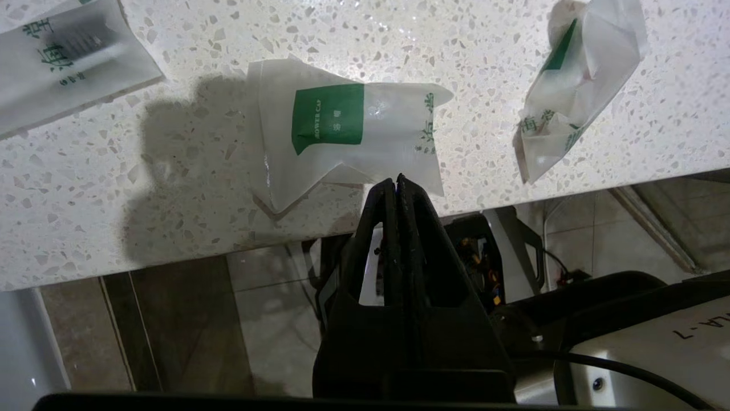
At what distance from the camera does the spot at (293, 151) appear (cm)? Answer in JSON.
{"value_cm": 14.8}
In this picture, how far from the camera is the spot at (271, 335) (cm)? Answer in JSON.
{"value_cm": 117.9}
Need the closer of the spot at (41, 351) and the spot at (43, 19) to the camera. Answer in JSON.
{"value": "spot at (43, 19)"}
